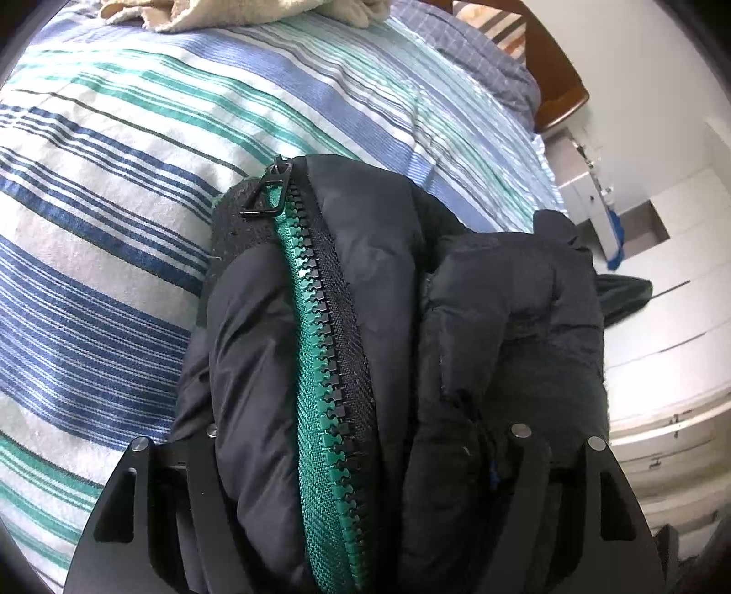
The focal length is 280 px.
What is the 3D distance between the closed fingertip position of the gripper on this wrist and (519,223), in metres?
0.390

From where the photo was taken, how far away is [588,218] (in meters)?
1.448

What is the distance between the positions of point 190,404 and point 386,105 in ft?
0.986

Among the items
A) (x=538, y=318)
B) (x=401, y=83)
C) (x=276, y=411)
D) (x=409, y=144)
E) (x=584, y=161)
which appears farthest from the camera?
(x=584, y=161)

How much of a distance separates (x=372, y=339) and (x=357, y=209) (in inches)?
1.90

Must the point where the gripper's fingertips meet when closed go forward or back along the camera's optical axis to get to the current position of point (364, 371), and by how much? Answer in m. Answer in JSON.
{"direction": "back", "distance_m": 0.053}

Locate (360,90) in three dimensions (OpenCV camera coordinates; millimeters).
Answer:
(-2, -209, 222)

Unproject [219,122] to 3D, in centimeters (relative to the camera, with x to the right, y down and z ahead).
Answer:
(-7.8, -9.9, 11.7)

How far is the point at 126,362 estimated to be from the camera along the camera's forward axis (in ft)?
0.237

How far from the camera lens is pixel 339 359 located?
0.077 meters

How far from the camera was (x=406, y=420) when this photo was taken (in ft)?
0.248

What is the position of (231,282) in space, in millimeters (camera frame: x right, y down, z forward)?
(-41, -7, 82)

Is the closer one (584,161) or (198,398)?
(198,398)

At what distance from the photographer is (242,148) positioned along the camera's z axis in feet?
0.404

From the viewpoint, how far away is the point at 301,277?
8.6 cm

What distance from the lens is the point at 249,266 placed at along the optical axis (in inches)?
3.25

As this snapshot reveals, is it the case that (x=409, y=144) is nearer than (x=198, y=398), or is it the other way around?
(x=198, y=398)

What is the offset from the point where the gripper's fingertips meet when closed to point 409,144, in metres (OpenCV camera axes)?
(0.044, -0.184, 0.104)

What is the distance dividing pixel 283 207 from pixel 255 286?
0.032 m

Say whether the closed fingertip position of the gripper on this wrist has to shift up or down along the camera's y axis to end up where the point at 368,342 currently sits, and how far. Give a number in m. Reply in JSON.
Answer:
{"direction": "up", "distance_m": 0.023}

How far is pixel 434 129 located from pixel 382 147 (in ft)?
0.488

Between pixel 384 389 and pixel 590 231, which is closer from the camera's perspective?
pixel 384 389

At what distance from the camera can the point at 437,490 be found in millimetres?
61

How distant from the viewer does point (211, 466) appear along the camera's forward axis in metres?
0.061

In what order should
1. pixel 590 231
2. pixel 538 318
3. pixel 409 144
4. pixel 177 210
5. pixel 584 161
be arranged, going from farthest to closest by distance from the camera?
1. pixel 590 231
2. pixel 584 161
3. pixel 409 144
4. pixel 538 318
5. pixel 177 210

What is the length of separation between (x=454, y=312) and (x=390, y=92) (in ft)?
0.994

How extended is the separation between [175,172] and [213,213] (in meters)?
0.033
